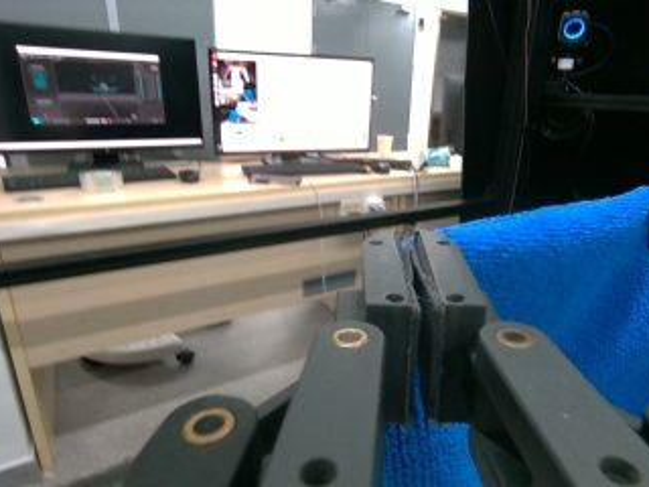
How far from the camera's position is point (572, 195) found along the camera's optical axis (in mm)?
1352

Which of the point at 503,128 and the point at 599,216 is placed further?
the point at 503,128

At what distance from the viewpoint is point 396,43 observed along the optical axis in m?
4.337

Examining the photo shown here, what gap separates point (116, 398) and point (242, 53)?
1.250m

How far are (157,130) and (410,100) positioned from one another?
11.730 feet

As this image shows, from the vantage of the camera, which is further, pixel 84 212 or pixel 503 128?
pixel 503 128

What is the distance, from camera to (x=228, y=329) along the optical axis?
1.990 metres

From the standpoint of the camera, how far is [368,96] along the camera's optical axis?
1746mm

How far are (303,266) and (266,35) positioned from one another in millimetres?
2866

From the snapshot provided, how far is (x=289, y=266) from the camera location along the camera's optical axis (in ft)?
4.809

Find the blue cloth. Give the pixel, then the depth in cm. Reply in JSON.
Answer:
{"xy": [581, 295], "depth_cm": 15.4}

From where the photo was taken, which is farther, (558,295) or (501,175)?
(501,175)

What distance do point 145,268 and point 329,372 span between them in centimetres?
129.5

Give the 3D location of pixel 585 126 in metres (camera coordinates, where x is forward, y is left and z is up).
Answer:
(1.248, -0.779, 0.349)

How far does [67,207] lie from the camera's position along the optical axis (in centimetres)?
111.4

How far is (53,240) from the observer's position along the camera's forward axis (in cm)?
110.3

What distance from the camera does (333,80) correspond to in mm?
1667

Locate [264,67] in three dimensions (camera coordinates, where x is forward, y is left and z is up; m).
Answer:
(1.556, 0.205, 0.612)
